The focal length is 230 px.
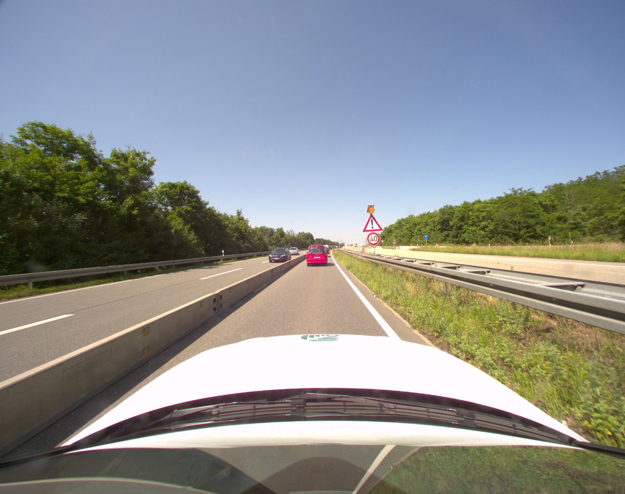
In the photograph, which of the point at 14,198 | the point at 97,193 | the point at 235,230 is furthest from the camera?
the point at 235,230

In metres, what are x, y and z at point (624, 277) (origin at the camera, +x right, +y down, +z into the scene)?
(8.75, 0.88, 6.65)

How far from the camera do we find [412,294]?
19.1 ft

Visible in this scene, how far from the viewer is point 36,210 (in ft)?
33.8

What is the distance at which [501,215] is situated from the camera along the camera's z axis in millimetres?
40651

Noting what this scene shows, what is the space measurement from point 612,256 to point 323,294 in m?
15.3

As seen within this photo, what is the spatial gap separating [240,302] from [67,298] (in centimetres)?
610

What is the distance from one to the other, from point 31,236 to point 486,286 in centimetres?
1612

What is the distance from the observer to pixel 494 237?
1720 inches

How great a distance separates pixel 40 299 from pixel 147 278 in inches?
208

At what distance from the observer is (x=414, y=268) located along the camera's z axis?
6724 millimetres

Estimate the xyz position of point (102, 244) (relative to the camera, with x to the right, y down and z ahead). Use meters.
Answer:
(-11.85, -0.07, 12.94)

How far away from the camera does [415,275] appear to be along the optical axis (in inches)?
280

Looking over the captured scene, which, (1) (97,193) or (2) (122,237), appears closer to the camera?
(1) (97,193)

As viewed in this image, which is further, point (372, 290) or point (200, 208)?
point (200, 208)

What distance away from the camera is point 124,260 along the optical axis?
1398 cm

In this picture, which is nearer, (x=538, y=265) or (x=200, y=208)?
(x=538, y=265)

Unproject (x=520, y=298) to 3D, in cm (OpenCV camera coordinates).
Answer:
(268, 69, 308)

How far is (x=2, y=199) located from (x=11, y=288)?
3743 mm

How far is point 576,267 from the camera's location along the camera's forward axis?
908cm

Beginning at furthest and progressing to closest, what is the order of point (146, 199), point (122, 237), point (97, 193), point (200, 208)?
point (200, 208), point (146, 199), point (122, 237), point (97, 193)

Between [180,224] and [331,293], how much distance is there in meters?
22.2

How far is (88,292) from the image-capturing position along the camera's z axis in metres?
8.60
